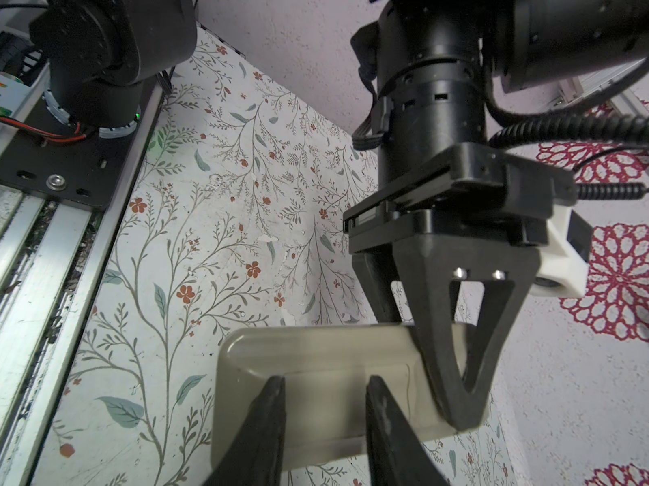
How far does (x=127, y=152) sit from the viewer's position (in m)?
0.27

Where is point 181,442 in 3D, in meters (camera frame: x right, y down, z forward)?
(-0.114, 0.149, 0.222)

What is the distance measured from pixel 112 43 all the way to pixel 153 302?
186mm

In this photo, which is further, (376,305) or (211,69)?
(211,69)

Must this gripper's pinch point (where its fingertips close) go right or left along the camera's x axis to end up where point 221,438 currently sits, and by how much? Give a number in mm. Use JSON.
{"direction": "left", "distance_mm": 35}

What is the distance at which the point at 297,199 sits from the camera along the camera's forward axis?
1.361ft

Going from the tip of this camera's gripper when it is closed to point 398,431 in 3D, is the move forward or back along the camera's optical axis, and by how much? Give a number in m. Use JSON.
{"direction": "back", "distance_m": 0.027}

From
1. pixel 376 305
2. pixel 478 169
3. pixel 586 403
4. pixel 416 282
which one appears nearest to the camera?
pixel 478 169

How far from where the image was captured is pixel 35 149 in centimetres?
22.0

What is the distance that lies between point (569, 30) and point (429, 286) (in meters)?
0.12

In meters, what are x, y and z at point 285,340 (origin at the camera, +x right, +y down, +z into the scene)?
(-0.015, 0.035, 0.105)

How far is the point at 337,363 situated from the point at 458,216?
74 mm

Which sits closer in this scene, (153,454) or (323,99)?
(153,454)

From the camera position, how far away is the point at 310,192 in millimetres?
441

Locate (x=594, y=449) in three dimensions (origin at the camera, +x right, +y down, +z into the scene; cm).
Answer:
(48.9, 35.0, 49.8)

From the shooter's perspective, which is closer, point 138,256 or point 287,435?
point 287,435

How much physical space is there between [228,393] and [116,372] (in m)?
0.17

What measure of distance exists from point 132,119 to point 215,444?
0.29 m

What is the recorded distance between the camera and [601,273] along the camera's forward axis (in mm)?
540

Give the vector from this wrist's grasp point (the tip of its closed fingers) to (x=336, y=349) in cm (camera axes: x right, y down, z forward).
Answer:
(0.5, -0.8, 1.4)

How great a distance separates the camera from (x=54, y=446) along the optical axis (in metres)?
0.18

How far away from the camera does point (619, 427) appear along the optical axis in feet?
1.58

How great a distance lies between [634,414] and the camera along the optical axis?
473 mm

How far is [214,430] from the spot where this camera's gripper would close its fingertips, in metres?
0.04

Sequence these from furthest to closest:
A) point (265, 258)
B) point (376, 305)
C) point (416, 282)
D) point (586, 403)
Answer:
point (586, 403), point (265, 258), point (376, 305), point (416, 282)

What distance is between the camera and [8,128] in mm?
220

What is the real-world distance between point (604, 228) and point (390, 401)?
73.0 centimetres
